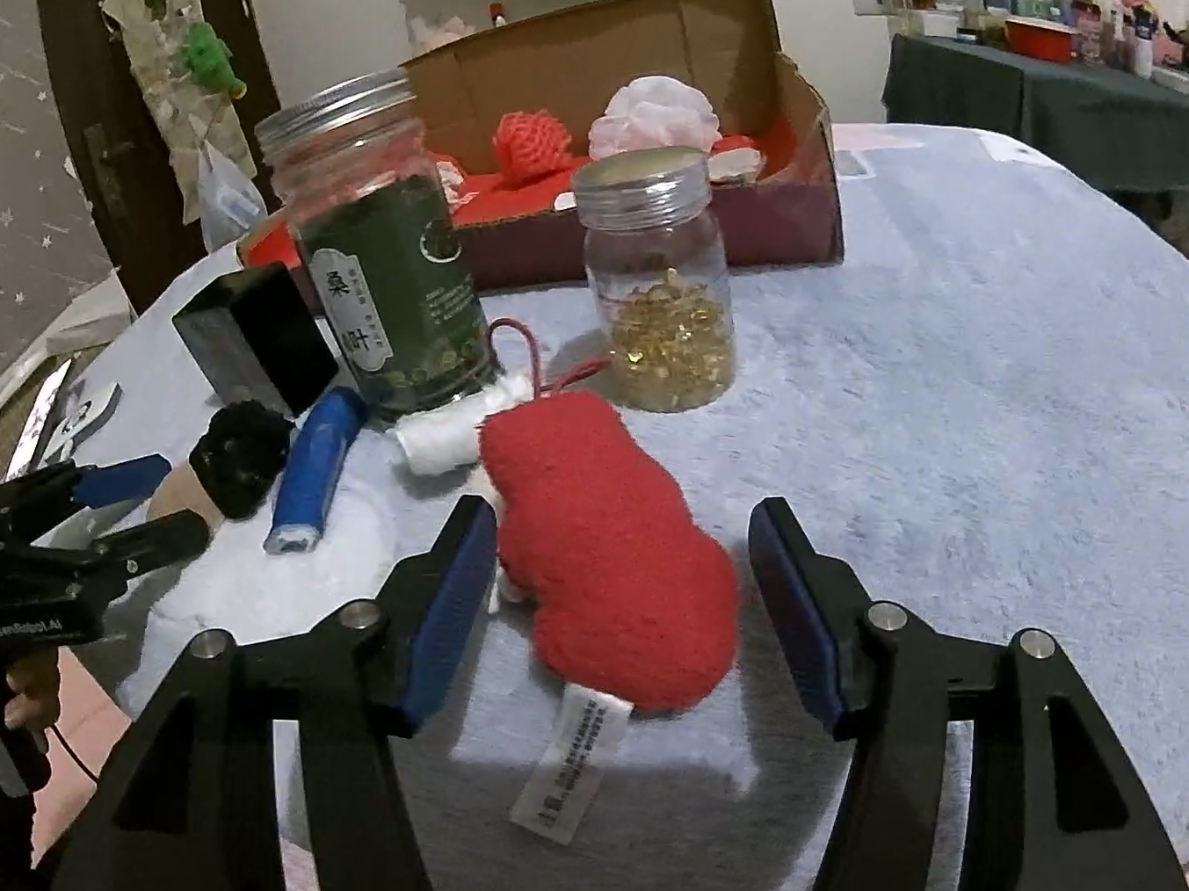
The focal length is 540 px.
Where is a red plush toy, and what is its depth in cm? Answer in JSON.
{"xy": [615, 539], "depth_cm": 10.5}
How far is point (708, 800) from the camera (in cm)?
8.0
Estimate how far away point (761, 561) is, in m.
0.106
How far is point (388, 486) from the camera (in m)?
0.173
